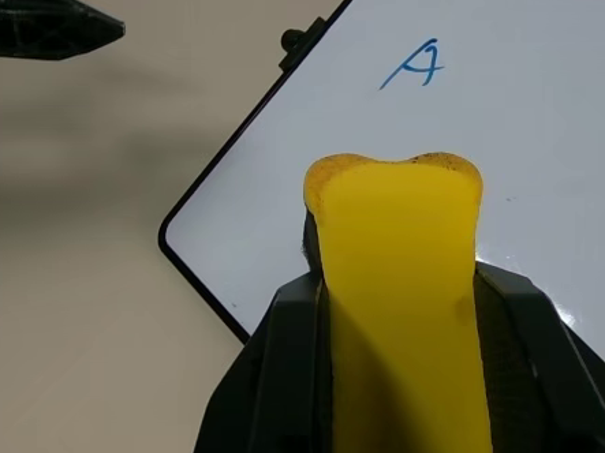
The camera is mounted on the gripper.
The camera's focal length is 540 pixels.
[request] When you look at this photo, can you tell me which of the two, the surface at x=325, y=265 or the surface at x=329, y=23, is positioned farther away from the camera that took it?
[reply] the surface at x=329, y=23
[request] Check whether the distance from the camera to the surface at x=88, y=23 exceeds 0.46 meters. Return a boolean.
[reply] false
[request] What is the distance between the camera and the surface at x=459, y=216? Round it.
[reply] ~0.09 meters
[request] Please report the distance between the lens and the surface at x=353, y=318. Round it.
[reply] ~0.09 meters
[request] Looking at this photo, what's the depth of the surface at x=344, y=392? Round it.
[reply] ~0.09 meters
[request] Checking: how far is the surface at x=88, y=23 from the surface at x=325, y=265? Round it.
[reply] ~0.18 meters
